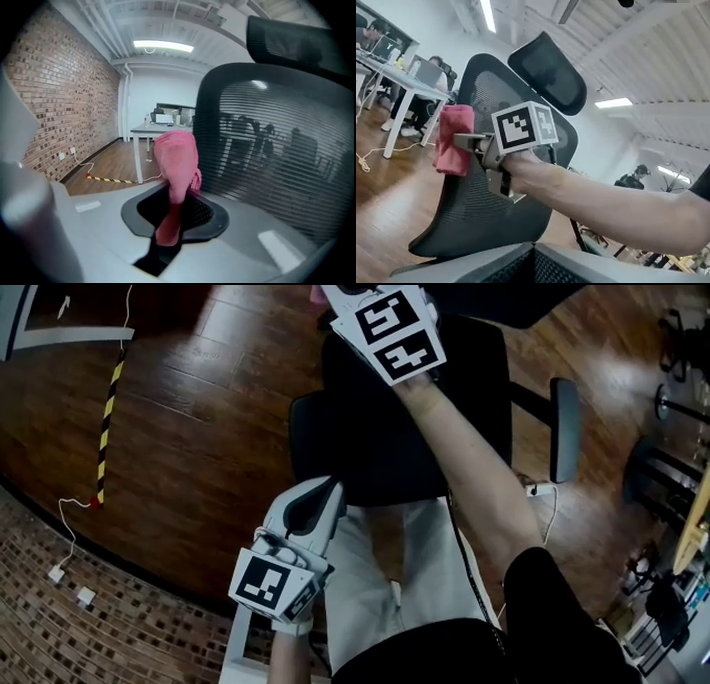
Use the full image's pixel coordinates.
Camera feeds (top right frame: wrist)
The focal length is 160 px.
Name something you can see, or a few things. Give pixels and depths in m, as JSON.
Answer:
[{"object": "headrest", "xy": [546, 74], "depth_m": 0.491}]

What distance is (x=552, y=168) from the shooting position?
0.236 meters

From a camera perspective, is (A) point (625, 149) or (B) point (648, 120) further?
(A) point (625, 149)

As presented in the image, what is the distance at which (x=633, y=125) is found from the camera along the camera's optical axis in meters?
4.195

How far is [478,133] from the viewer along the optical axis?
0.352 metres

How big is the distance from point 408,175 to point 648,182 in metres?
5.400

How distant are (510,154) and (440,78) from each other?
1967 mm

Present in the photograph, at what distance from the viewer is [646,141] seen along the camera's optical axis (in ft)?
13.295

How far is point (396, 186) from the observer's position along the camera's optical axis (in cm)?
95.3

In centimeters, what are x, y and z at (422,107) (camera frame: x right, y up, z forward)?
(-133.7, 45.4, 172.0)

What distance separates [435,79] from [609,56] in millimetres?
2742

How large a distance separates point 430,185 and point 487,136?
1363mm

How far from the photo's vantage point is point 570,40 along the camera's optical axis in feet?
9.598

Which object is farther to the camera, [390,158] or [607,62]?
[607,62]

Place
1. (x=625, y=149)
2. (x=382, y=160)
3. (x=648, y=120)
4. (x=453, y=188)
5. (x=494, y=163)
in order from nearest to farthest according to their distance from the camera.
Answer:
(x=494, y=163) → (x=453, y=188) → (x=382, y=160) → (x=648, y=120) → (x=625, y=149)

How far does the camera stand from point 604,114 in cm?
415.2

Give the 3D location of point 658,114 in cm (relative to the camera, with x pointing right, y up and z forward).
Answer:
(234.1, 59.6, 258.9)

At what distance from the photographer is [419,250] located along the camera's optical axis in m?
0.265
